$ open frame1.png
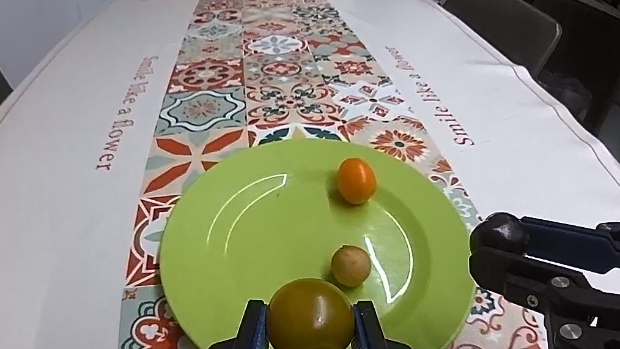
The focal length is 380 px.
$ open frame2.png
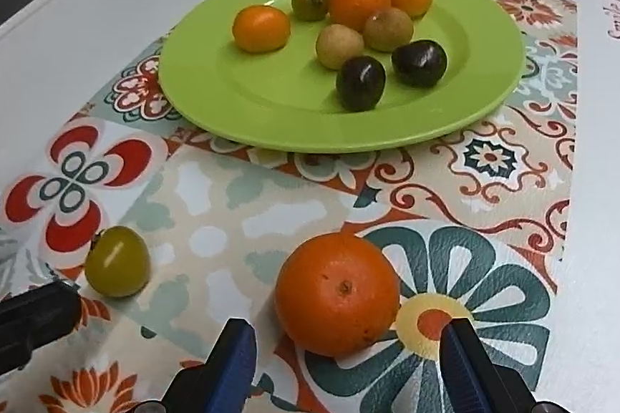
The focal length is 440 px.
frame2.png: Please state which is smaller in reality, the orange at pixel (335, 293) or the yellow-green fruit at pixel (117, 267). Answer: yellow-green fruit
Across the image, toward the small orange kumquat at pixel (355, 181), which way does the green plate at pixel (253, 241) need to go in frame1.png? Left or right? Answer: right
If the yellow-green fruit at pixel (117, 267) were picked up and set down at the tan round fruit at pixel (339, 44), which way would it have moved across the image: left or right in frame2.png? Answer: right
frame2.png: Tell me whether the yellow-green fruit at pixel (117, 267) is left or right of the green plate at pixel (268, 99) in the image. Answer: left
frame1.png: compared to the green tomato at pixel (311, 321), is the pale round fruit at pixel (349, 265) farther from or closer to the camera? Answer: farther
